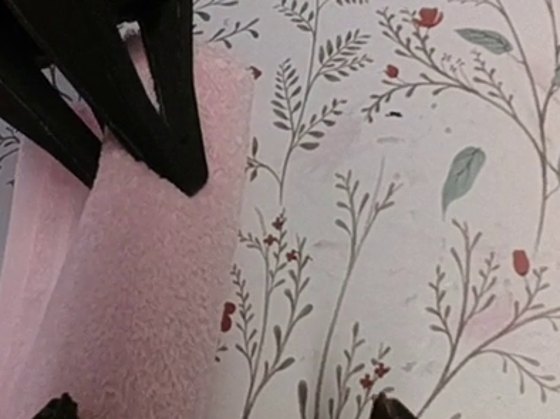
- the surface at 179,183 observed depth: 0.133 m
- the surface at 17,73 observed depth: 0.118 m
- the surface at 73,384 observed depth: 0.099 m
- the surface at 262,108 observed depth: 0.190 m
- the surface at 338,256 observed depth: 0.156 m
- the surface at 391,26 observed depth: 0.188 m
